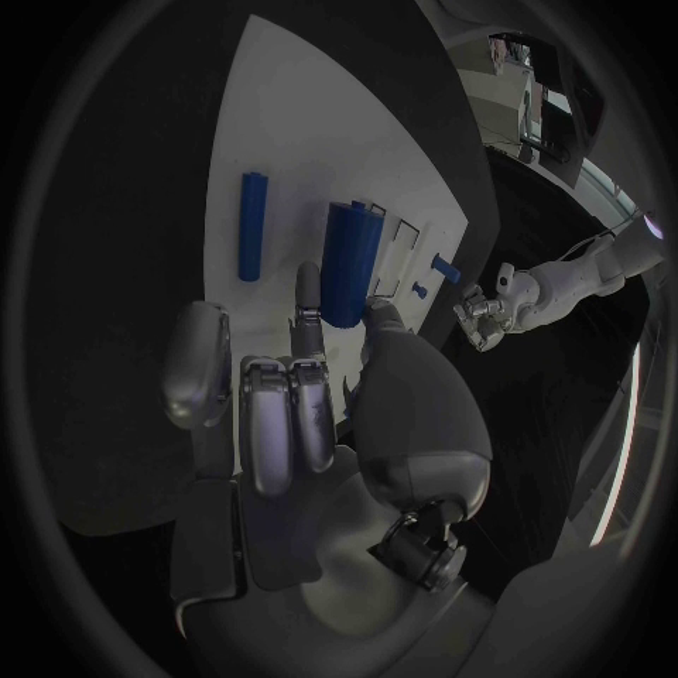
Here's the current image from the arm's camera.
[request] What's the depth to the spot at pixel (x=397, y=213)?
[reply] 173 mm
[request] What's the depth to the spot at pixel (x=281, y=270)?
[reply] 135 mm
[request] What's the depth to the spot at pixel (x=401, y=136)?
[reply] 129 mm
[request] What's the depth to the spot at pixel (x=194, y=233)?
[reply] 88 mm
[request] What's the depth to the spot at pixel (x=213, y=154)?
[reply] 71 mm
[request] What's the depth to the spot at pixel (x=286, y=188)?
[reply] 106 mm
